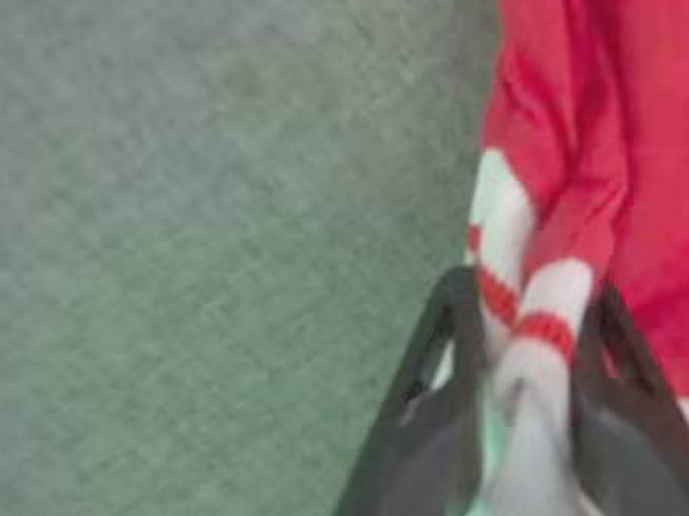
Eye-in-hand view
- For this image, determine the depth of pixel x=589, y=97. Report lengths in cm. Tell me briefly.
- Somewhere near 9.0 cm.
- Along the viewing direction, how far away is pixel x=282, y=36, in cm? Answer in a sentence.
- I'd estimate 10.0 cm.
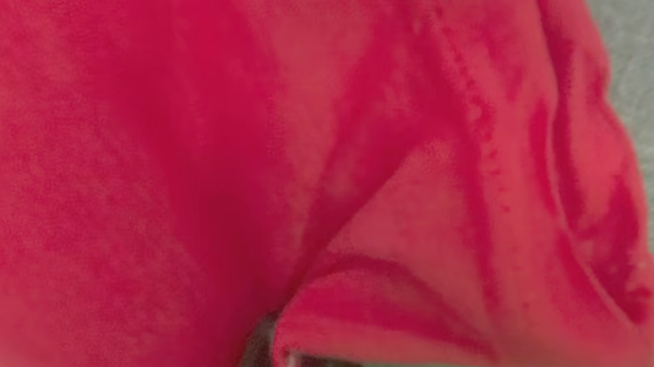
- For this image, determine the depth of pixel x=615, y=268. Report lengths in cm. Tell me briefly.
- Somewhere near 8.6 cm.
- Along the viewing direction, how far away is pixel x=187, y=326, in cm? Answer in a sentence.
- I'd estimate 9.1 cm.
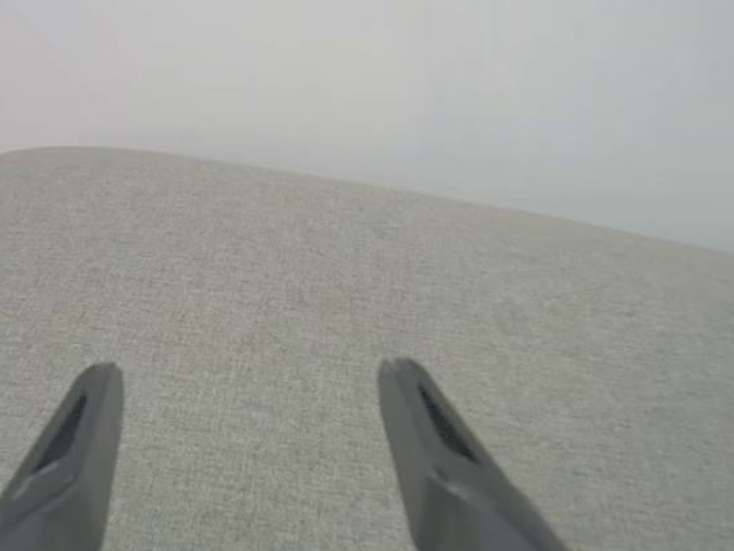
- For this image, determine the depth of pixel x=514, y=430. Report lengths in cm. Tell me briefly.
- Somewhere near 26.4 cm.
- Along the viewing direction, how far away is pixel x=88, y=64, in cm? Answer in a sentence.
- I'd estimate 48.9 cm.
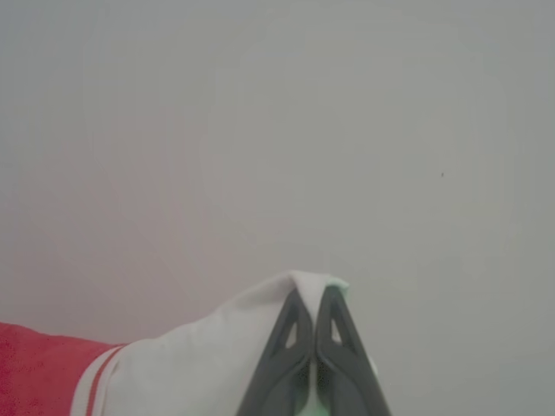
- For this image, determine the depth of pixel x=513, y=61. Report lengths in cm. Tell me briefly.
- Somewhere near 26.5 cm.
- Along the viewing direction, how far away is pixel x=324, y=211, in cm? Answer in a sentence.
- I'd estimate 28.0 cm.
